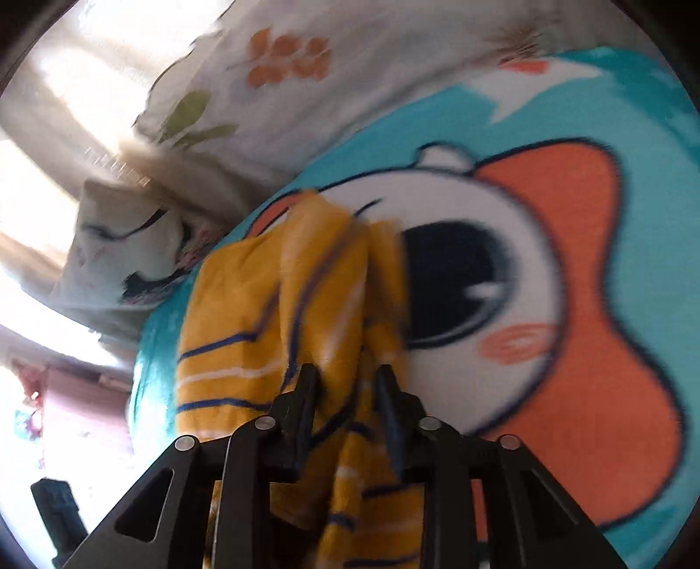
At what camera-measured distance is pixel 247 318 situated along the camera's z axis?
0.165 m

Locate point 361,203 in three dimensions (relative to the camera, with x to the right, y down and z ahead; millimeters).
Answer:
(14, -86, 227)

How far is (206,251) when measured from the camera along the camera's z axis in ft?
1.357

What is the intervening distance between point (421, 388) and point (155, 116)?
0.362 m

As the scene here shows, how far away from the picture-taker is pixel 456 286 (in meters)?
0.154

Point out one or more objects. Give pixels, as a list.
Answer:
- sweater (245, 315)

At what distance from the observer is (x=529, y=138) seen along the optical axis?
0.142 meters

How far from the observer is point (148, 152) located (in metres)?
0.256

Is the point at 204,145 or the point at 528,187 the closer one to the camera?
the point at 528,187

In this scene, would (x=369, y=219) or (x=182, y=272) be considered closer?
(x=369, y=219)

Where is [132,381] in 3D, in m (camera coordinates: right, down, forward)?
(-1.143, 0.430, 1.059)

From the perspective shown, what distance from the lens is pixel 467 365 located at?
13.5 centimetres

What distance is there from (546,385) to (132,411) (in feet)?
2.672

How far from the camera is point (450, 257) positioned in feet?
0.531

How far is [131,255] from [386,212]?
0.368 meters

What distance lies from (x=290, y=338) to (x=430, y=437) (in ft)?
0.263

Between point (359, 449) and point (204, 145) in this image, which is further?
point (204, 145)

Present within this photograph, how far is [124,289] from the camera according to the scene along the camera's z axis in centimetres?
35.3
